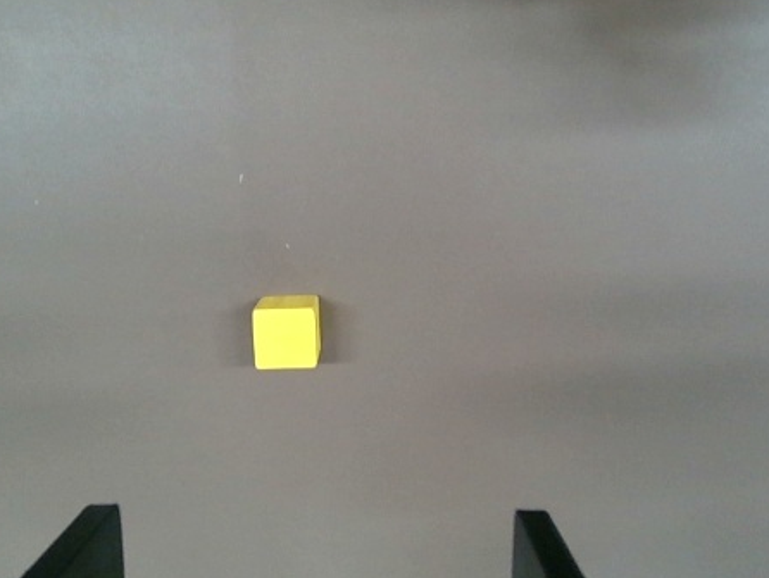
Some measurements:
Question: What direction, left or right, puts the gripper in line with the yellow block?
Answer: Left

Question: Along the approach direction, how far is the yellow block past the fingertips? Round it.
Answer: 36 centimeters

